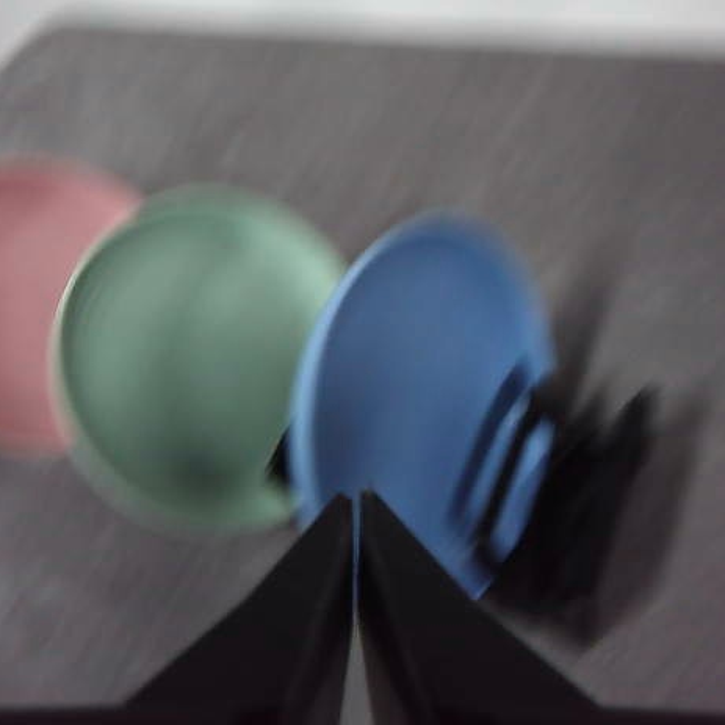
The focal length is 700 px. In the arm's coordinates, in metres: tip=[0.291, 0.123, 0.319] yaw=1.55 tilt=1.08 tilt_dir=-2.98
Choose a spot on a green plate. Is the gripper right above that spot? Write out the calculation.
Green plate: at (188, 313)
Going straight down, the gripper lands: below the image
Offset right in the image ≈ -0.158 m
Offset up in the image ≈ 0.227 m
Image right, in the arm's axes = (cos(yaw), sin(yaw)) = (cos(1.55), sin(1.55)) = (0.021, 1.000)
Image up, in the arm's axes = (-sin(yaw), cos(yaw)) = (-1.000, 0.021)
Move = offset right · image right + offset up · image up = -0.158 · (0.021, 1.000) + 0.227 · (-1.000, 0.021) = (-0.230, -0.153) m
Target = tip + move = (0.291, 0.123) + (-0.230, -0.153) = (0.061, -0.030) m
Distance to move = √((-0.230)² + (-0.153)²) = 0.276 m
Lined up (within 0.02 m)? 0.276 ≥ 0.02, so no
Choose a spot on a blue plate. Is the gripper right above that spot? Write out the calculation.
Blue plate: at (428, 348)
Going straight down, the gripper lands: below the image
Offset right in the image ≈ -0.015 m
Offset up in the image ≈ 0.169 m
Image right, in the arm's axes = (cos(yaw), sin(yaw)) = (cos(1.55), sin(1.55)) = (0.021, 1.000)
Image up, in the arm's axes = (-sin(yaw), cos(yaw)) = (-1.000, 0.021)
Move = offset right · image right + offset up · image up = -0.015 · (0.021, 1.000) + 0.169 · (-1.000, 0.021) = (-0.169, -0.011) m
Target = tip + move = (0.291, 0.123) + (-0.169, -0.011) = (0.122, 0.112) m
Distance to move = √((-0.169)² + (-0.011)²) = 0.169 m
Lined up (within 0.02 m)? 0.169 ≥ 0.02, so no
